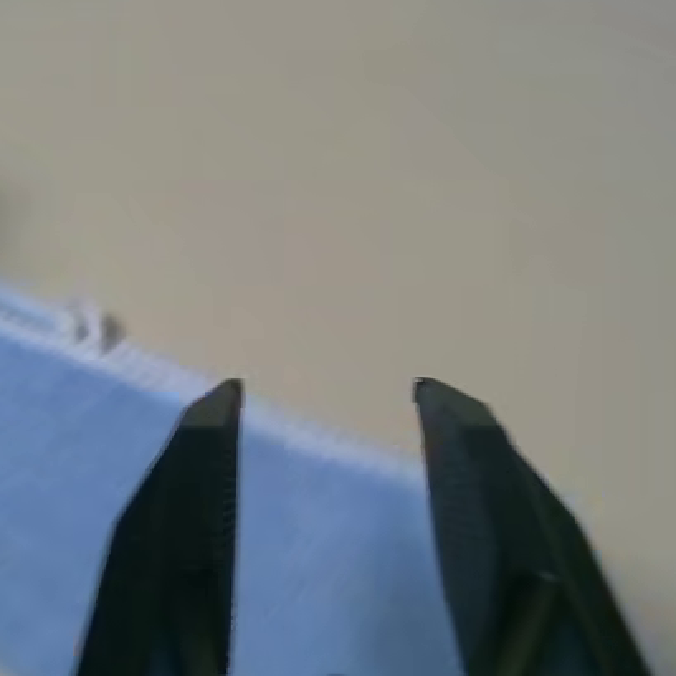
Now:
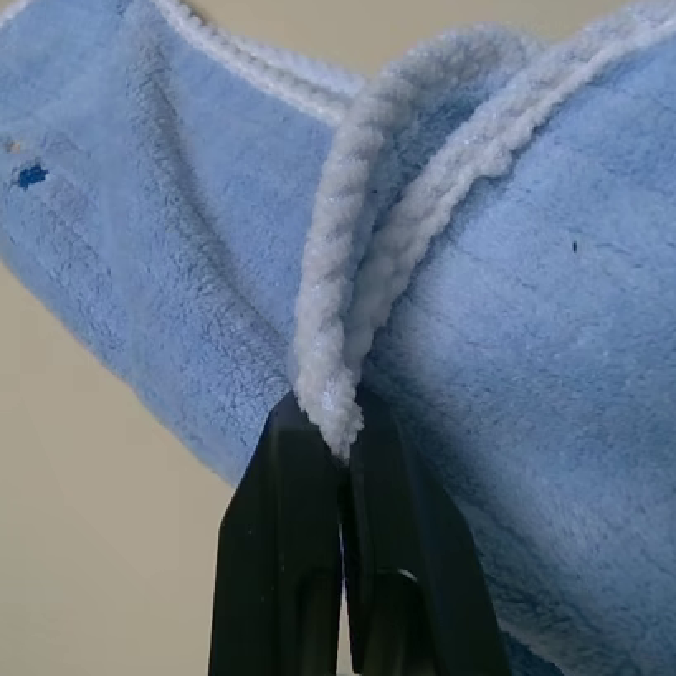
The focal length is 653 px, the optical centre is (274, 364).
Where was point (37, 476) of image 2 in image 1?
out of view
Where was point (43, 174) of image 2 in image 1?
out of view
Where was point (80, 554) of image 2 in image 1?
out of view
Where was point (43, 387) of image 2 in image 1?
out of view
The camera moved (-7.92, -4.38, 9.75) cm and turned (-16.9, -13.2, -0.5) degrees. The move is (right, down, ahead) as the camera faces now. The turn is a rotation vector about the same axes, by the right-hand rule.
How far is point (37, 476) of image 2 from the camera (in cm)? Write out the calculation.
In image 1: out of view, so can't triangulate
Estimated depth: about 20.7 cm
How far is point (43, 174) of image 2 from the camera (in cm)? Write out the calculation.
In image 1: out of view, so can't triangulate
Estimated depth: about 21.4 cm
